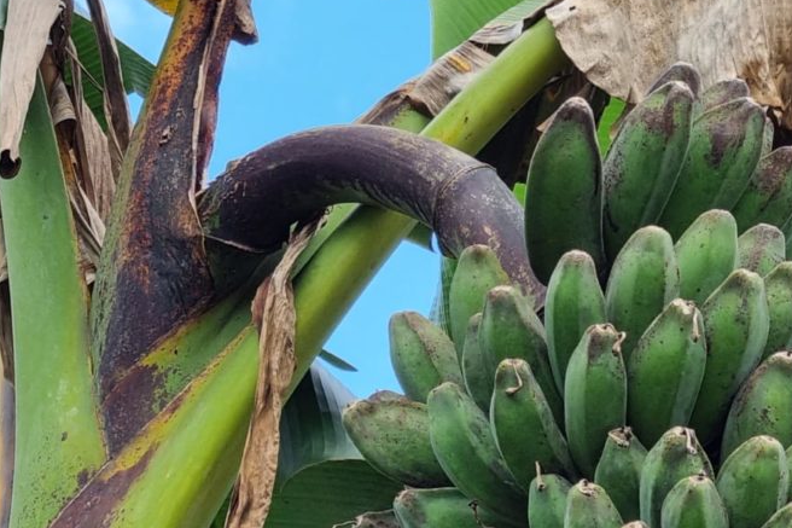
Does the green banana at column 564, row 189 have a width larger than 8.5 cm?

no

Camera distance of the green banana at column 564, row 189? No need to be exact.

approx. 133 cm

